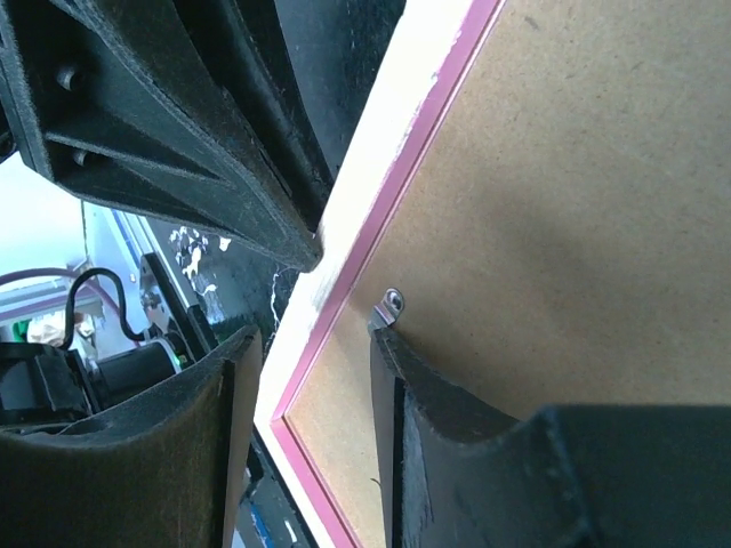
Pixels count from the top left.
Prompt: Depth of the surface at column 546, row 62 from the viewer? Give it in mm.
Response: Somewhere near 103 mm.

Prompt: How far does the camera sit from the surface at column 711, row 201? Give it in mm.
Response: The surface at column 711, row 201 sits about 89 mm away.

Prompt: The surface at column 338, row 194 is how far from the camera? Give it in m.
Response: The camera is 0.147 m from the surface at column 338, row 194.

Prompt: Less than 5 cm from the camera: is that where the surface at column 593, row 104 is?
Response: no

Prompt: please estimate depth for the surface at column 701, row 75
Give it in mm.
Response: About 85 mm.

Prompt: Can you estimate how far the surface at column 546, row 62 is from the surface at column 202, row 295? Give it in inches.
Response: The distance is about 10.2 in.

